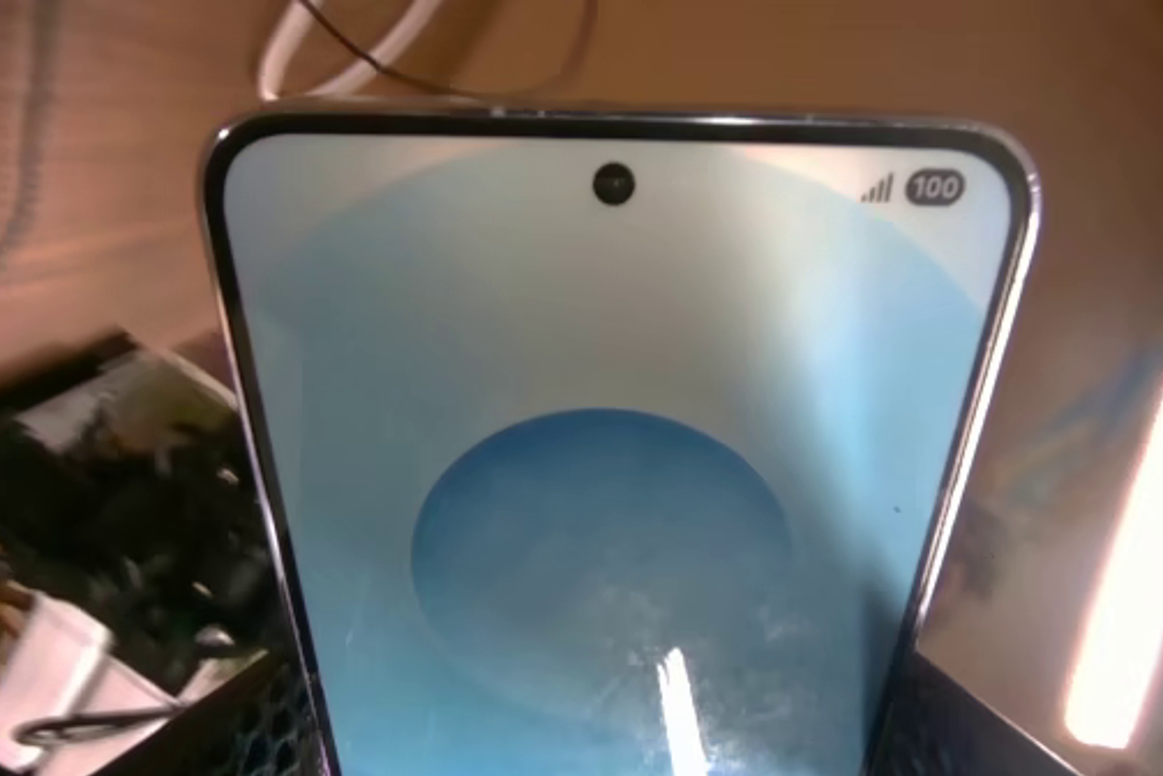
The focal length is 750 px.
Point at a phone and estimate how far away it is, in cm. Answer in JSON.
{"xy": [621, 333], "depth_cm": 6.7}
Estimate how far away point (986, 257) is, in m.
0.06
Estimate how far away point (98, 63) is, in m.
0.36
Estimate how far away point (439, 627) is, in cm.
8.2
